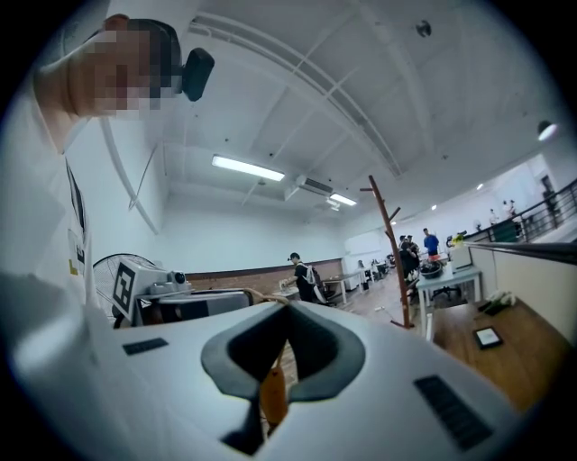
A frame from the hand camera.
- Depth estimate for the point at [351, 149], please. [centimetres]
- The depth is 253.4 cm.
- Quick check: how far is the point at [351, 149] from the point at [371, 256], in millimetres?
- Roughly 5103 mm.
